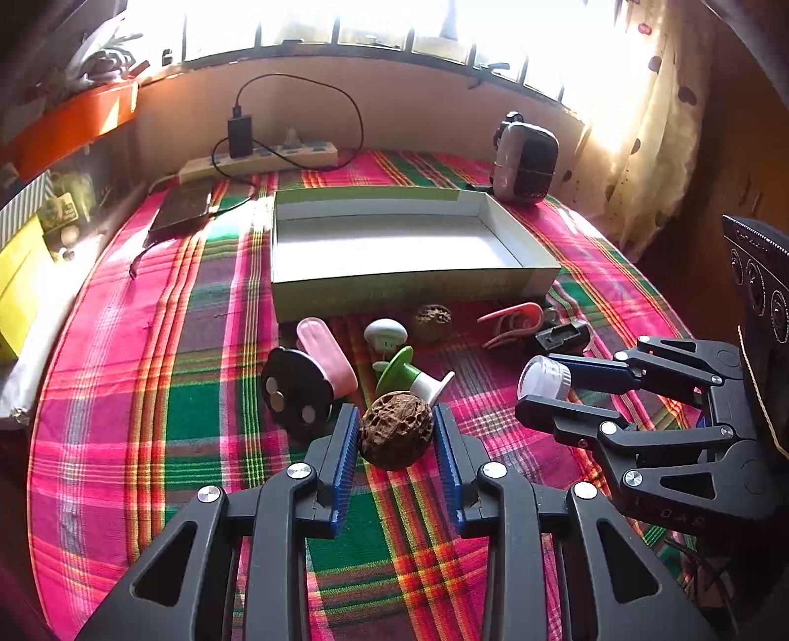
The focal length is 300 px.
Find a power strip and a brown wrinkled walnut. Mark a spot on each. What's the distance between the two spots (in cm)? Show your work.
Power strip: at (313, 154), depth ≈ 39.2 cm
Brown wrinkled walnut: at (395, 430), depth ≈ 10.2 cm
Difference in the image plane ≈ 33.1 cm
Depth difference = 39.2 - 10.2 = 29.0 cm
Total distance = sqrt(difference in the image plane^2 + depth difference^2) = sqrt(33.1^2 + 29.0^2) = 44.0 cm
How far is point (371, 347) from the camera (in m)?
0.190
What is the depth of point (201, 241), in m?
0.248
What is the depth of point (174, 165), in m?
0.390
